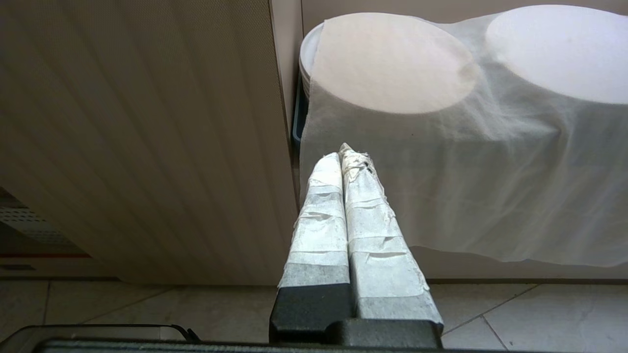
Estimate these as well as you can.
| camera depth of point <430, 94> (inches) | 15.1 |
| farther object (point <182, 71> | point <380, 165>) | point <380, 165> |
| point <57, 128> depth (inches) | 14.0 |
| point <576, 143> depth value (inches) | 15.2 |
